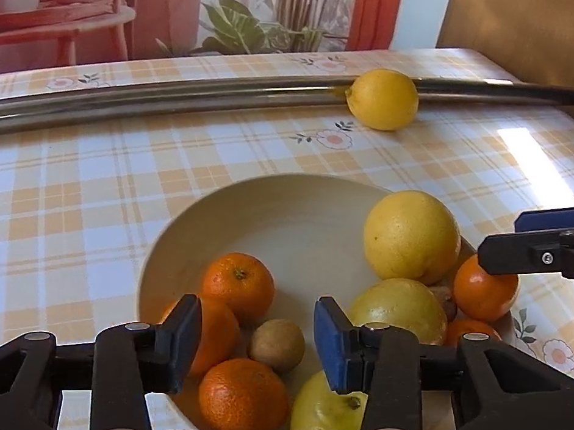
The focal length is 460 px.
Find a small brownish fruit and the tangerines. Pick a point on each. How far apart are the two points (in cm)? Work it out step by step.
Small brownish fruit: pixel (276, 344), depth: about 19.2 cm
Tangerines: pixel (236, 285), depth: about 21.2 cm
Offset in the image plane: about 2.9 cm
Depth offset = 21.2 - 19.2 = 2.0 cm
Distance = sqrt(offset in the image plane^2 + depth offset^2) = sqrt(2.9^2 + 2.0^2) = 3.5 cm
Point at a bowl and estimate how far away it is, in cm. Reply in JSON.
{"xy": [263, 200], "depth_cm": 28.0}
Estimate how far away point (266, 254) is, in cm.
26.4
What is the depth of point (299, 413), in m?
0.165
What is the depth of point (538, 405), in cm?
6.1
